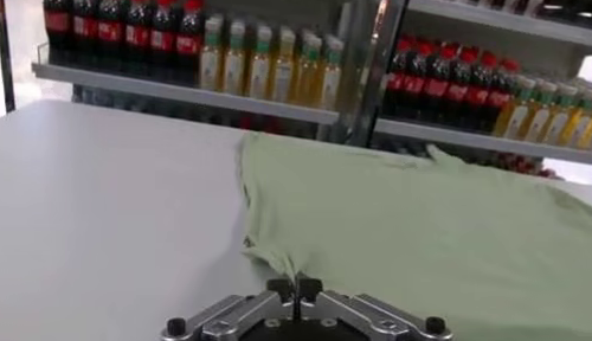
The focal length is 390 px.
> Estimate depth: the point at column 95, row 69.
108.8 centimetres
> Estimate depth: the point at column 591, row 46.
155.9 centimetres
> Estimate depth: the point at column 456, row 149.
155.3 centimetres
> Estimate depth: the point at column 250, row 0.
136.7 centimetres
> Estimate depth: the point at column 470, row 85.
126.3 centimetres
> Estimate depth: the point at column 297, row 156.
57.6 centimetres
